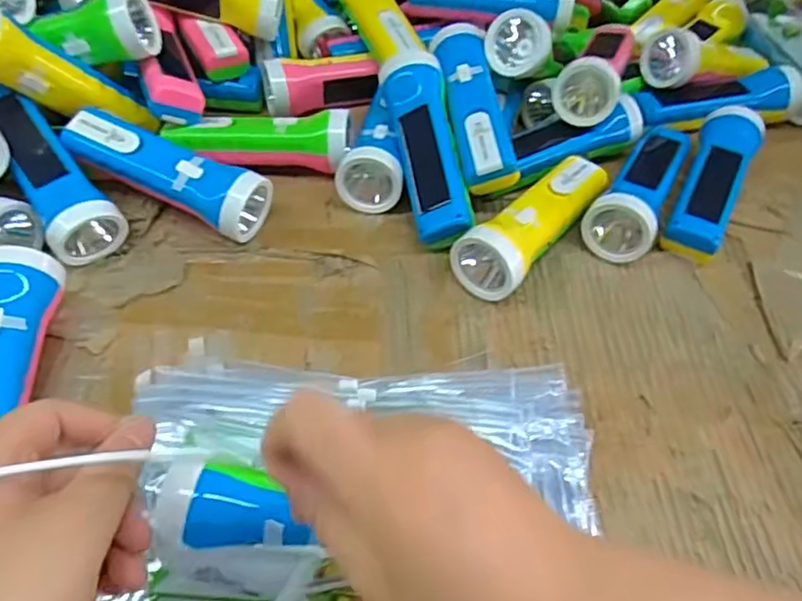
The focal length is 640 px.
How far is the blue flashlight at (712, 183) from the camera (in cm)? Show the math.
Opposite edges: (744, 106), (682, 254)
Real size ≈ 13.6 cm
Size in pixels = √((744 - 682)² + (254 - 106)²) = 160 px
Depth = focal length × real size / size in pixels = 640 × 13.6 / 160 = 54.4 cm
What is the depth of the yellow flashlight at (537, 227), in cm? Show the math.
Opposite edges: (464, 288), (591, 162)
Real size ≈ 14.0 cm
Size in pixels = √((591 - 464)² + (288 - 162)²) = 179 px
Depth = focal length × real size / size in pixels = 640 × 14.0 / 179 = 50.1 cm
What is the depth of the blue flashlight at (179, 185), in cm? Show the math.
Opposite edges: (70, 120), (267, 217)
Real size ≈ 17.2 cm
Size in pixels = √((267 - 70)² + (217 - 120)²) = 220 px
Depth = focal length × real size / size in pixels = 640 × 17.2 / 220 = 50.0 cm
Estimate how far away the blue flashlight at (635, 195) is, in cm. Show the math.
Opposite edges: (660, 127), (606, 261)
Real size ≈ 12.0 cm
Size in pixels = √((660 - 606)² + (261 - 127)²) = 144 px
Depth = focal length × real size / size in pixels = 640 × 12.0 / 144 = 53.3 cm
